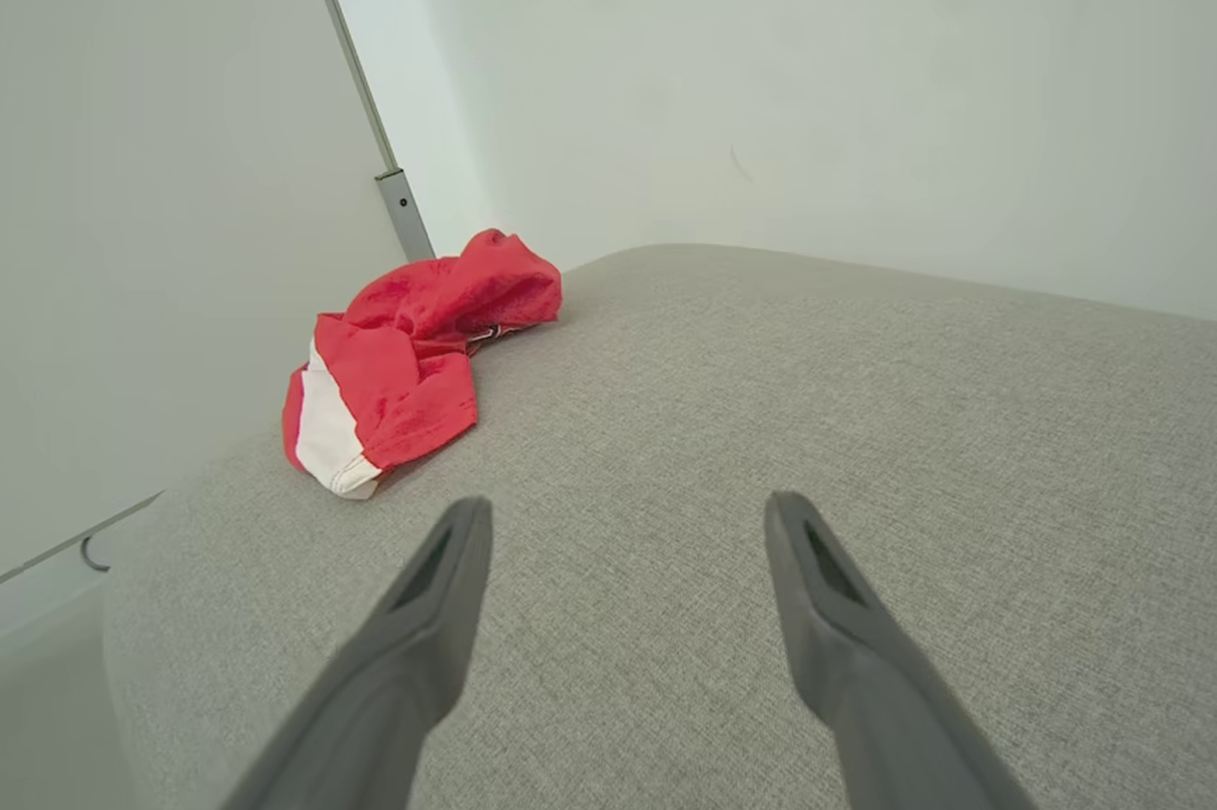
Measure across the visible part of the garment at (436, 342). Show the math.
Actual size ≈ 20.0 cm
Opposite edges: (285, 445), (551, 266)
Size in the image = √((551 − 285)² + (445 − 266)²) = 321 px
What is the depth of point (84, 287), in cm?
82.8
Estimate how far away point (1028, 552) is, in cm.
21.6
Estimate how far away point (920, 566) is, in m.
0.222
